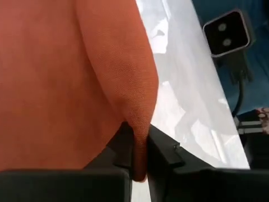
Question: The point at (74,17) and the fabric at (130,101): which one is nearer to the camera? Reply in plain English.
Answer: Weighing the point at (74,17) against the fabric at (130,101) for camera distance, the nearer is the fabric at (130,101).

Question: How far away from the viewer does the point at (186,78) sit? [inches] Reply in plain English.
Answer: Seen from the camera, the point at (186,78) lies at a depth of 7.9 in.

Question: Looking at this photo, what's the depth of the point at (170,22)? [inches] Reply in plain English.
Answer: The range from the camera to the point at (170,22) is 7.9 in.

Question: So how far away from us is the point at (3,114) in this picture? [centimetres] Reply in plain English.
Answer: Looking through the camera, the point at (3,114) is about 9.0 cm away.

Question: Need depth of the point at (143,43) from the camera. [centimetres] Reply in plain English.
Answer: Seen from the camera, the point at (143,43) lies at a depth of 10.7 cm.

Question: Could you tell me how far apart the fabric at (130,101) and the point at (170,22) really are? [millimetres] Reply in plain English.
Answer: The vector from the fabric at (130,101) to the point at (170,22) has a length of 141 mm.

